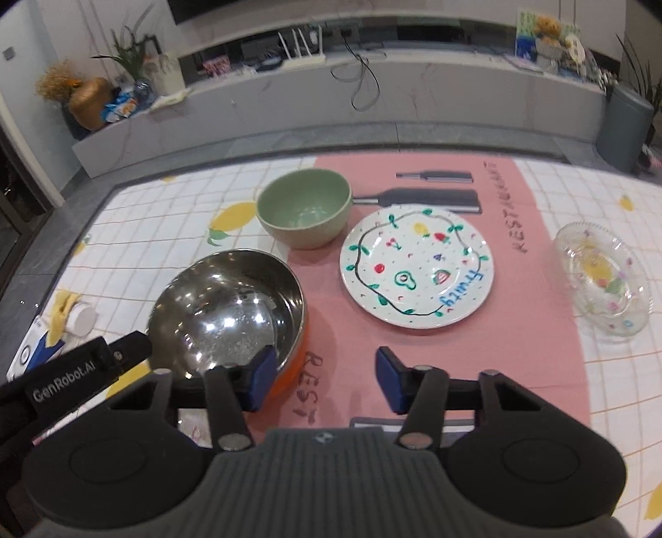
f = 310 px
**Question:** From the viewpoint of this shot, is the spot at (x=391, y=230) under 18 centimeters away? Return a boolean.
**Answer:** false

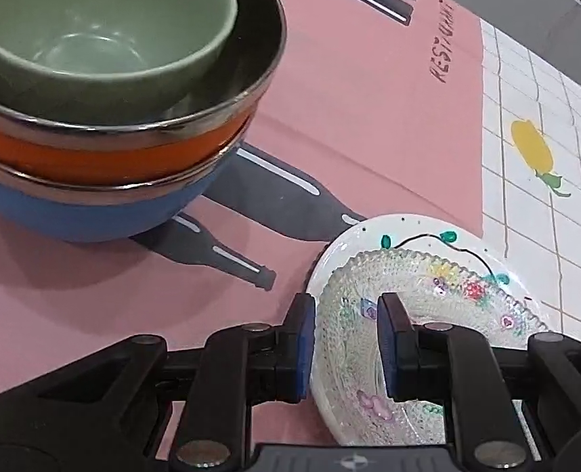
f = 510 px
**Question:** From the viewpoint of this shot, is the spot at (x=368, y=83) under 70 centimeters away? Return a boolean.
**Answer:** true

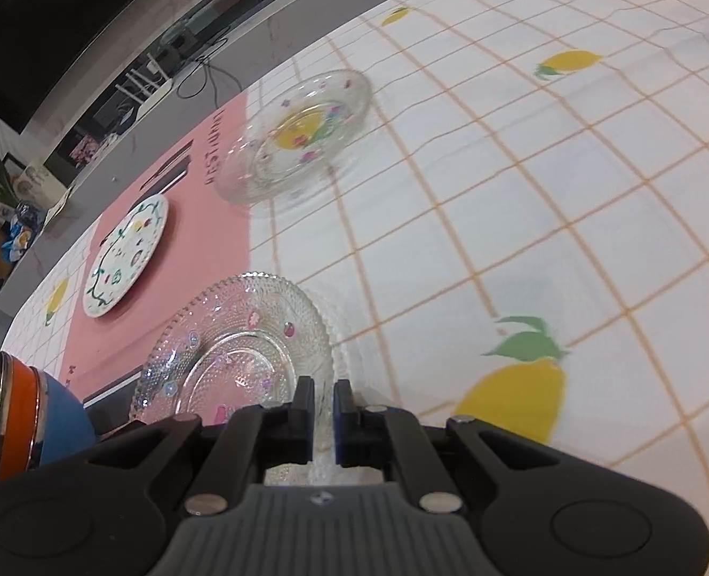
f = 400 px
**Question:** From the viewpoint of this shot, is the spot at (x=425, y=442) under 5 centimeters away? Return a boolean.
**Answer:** false

